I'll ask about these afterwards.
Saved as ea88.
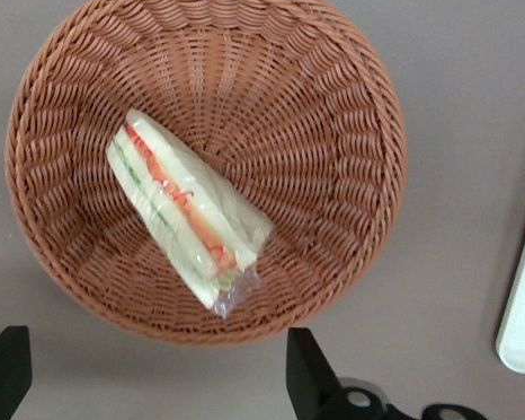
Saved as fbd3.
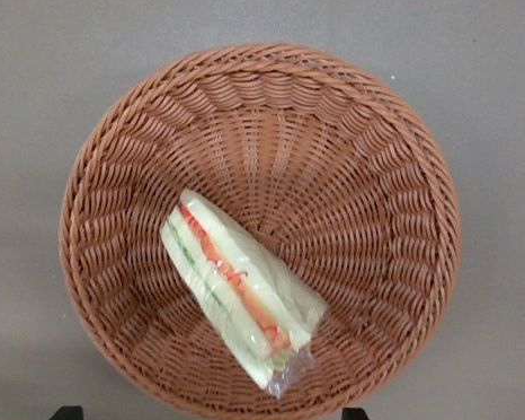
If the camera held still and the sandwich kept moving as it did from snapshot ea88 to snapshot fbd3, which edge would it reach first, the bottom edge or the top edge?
the bottom edge
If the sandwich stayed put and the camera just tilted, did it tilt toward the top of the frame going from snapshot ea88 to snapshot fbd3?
yes
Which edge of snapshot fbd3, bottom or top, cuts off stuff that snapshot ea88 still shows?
bottom
